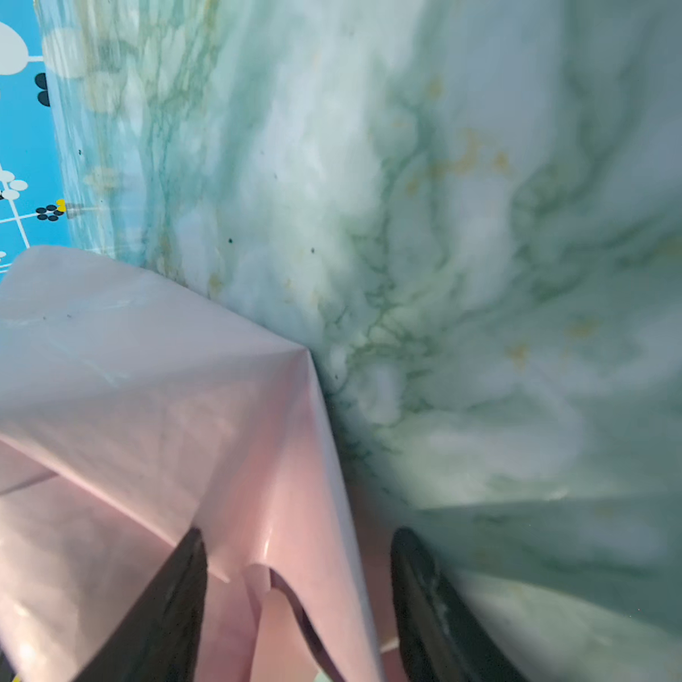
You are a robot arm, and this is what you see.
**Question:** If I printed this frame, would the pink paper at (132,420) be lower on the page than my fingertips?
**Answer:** no

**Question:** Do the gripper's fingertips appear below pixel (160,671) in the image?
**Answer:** no

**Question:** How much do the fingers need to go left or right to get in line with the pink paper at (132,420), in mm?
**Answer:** 38 millimetres left

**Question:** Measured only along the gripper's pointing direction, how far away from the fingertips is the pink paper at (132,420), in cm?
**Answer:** approx. 1.1 centimetres

